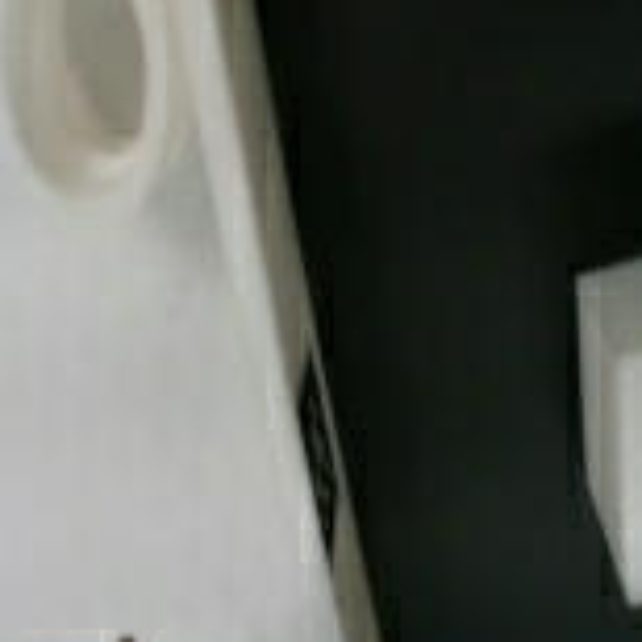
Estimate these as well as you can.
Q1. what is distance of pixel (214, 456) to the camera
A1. About 0.158 m from the camera.

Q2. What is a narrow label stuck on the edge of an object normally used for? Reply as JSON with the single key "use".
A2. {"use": "showing information such as a name, brand or model"}

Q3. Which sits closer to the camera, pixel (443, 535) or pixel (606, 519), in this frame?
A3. pixel (606, 519)

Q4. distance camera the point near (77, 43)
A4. 0.143 m.

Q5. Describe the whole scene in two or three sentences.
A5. A blurry close-up shows a large white surface with a raised rim on the left, with a rounded, ring-like piece near its top and a small dark label along its edge. To the right is a dark, nearly black area, with part of a pale angular object showing at the far right.

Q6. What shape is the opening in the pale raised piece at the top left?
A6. Oval

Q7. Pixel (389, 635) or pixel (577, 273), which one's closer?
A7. Pixel (577, 273).

